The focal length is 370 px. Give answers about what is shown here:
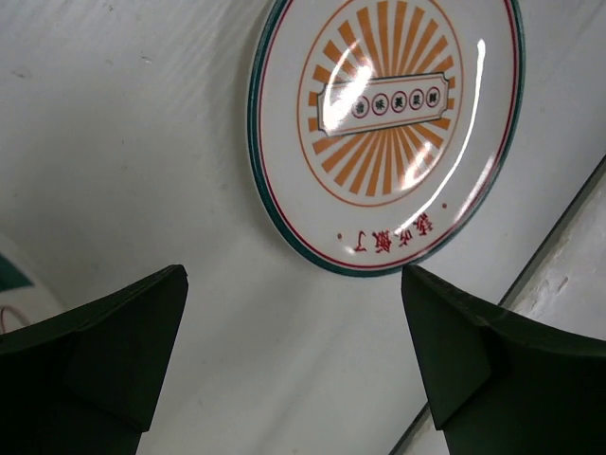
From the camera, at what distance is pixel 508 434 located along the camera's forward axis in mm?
74

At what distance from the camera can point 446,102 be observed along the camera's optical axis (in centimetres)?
21.9

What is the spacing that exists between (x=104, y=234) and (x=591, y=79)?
35.3 centimetres

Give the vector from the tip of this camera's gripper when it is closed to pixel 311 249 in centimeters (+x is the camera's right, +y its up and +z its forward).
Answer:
(0.9, 0.7, 4.7)

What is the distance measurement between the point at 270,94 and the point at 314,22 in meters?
0.04

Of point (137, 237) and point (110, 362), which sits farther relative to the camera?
point (137, 237)

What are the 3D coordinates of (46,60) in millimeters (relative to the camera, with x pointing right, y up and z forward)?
(-90, 60, 128)

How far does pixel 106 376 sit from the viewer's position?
9.1cm

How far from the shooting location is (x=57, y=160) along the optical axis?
14.0 centimetres

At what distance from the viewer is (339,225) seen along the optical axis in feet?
0.69

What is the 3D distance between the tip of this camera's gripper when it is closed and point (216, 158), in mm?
63

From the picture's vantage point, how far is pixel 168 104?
151 millimetres

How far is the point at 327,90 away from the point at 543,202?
0.780ft

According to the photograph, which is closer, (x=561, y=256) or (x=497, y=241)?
(x=497, y=241)

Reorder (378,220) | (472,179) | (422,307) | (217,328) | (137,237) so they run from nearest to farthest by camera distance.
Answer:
(422,307) < (137,237) < (217,328) < (378,220) < (472,179)

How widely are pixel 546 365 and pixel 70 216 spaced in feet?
0.54

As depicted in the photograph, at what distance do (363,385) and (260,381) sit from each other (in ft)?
0.30

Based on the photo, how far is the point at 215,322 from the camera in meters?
0.20

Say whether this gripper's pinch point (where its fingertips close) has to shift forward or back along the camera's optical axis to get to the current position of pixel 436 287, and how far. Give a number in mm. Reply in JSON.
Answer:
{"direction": "back", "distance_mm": 36}

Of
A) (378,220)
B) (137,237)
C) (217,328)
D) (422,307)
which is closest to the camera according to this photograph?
(422,307)

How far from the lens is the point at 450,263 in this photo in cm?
28.0

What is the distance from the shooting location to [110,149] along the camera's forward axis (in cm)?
14.7

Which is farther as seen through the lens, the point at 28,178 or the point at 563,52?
the point at 563,52

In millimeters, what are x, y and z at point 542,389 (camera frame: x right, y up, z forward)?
(40, -26, 62)

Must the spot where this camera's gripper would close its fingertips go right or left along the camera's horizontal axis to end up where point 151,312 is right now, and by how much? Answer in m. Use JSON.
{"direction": "left", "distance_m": 0.043}

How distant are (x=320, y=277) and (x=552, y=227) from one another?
0.25 metres

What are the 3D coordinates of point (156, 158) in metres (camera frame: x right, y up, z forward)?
(-0.063, 0.031, 0.156)
